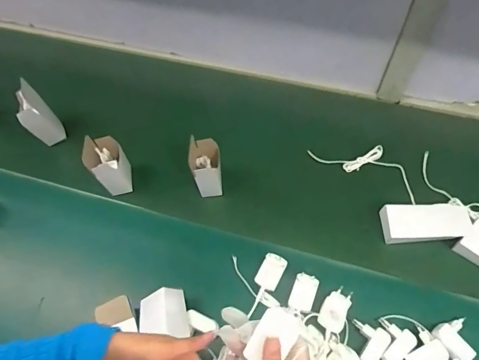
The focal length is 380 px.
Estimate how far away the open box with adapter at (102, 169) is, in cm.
75.0
